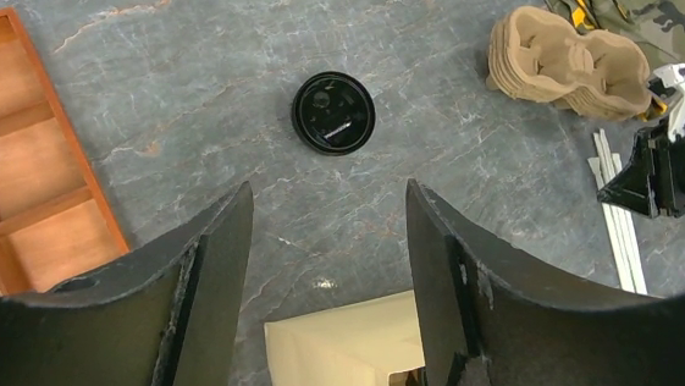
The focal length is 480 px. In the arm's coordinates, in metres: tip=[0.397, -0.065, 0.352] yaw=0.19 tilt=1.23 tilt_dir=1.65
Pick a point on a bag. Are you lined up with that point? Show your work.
Bag: pixel (351, 364)
Going straight down, the gripper lands at: (224, 263)
Gap right in the image ~ 0.049 m
Gap up in the image ~ -0.064 m
Image right, in the arm's axes = (cos(yaw), sin(yaw)) = (cos(0.19), sin(0.19)) = (0.982, 0.189)
Image up, in the arm's axes = (-sin(yaw), cos(yaw)) = (-0.189, 0.982)
Move = gap right * image right + gap up * image up = 0.049 * (0.982, 0.189) + (-0.064) * (-0.189, 0.982) = (0.060, -0.054) m
Target = tip + move = (0.397, -0.065) + (0.060, -0.054) = (0.457, -0.119) m
Length of the move = sqrt(0.060**2 + (-0.054)**2) = 0.081 m
Lined up (within 0.02 m)? 0.081 >= 0.02, so no
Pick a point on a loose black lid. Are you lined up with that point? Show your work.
Loose black lid: pixel (332, 111)
Going straight down, the gripper lands at: (224, 263)
Gap right in the image ~ 0.103 m
Gap up in the image ~ 0.160 m
Image right, in the arm's axes = (cos(yaw), sin(yaw)) = (cos(0.19), sin(0.19)) = (0.982, 0.189)
Image up, in the arm's axes = (-sin(yaw), cos(yaw)) = (-0.189, 0.982)
Move = gap right * image right + gap up * image up = 0.103 * (0.982, 0.189) + 0.160 * (-0.189, 0.982) = (0.071, 0.177) m
Target = tip + move = (0.397, -0.065) + (0.071, 0.177) = (0.468, 0.112) m
Length of the move = sqrt(0.071**2 + 0.177**2) = 0.191 m
Lined up (within 0.02 m)? 0.191 >= 0.02, so no
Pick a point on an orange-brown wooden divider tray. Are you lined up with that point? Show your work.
Orange-brown wooden divider tray: pixel (9, 156)
Going straight down, the gripper lands at: (224, 263)
Gap right in the image ~ -0.195 m
Gap up in the image ~ 0.086 m
Image right, in the arm's axes = (cos(yaw), sin(yaw)) = (cos(0.19), sin(0.19)) = (0.982, 0.189)
Image up, in the arm's axes = (-sin(yaw), cos(yaw)) = (-0.189, 0.982)
Move = gap right * image right + gap up * image up = -0.195 * (0.982, 0.189) + 0.086 * (-0.189, 0.982) = (-0.208, 0.048) m
Target = tip + move = (0.397, -0.065) + (-0.208, 0.048) = (0.189, -0.017) m
Length of the move = sqrt((-0.208)**2 + 0.048**2) = 0.213 m
Lined up (within 0.02 m)? 0.213 >= 0.02, so no
